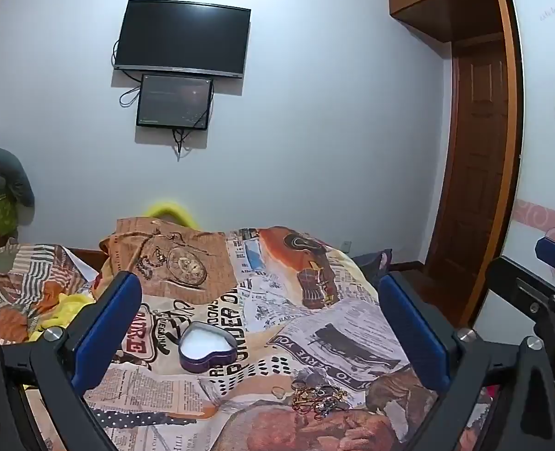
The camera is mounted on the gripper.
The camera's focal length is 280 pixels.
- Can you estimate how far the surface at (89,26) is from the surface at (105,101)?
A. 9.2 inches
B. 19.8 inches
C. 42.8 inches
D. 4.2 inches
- B.
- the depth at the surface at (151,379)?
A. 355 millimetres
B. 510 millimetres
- A.
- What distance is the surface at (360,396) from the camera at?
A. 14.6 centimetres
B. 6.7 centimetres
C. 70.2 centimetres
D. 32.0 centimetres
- D.
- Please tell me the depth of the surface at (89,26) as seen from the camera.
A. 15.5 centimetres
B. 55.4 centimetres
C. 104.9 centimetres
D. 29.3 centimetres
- C.
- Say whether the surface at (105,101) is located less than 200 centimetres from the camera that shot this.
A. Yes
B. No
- A.
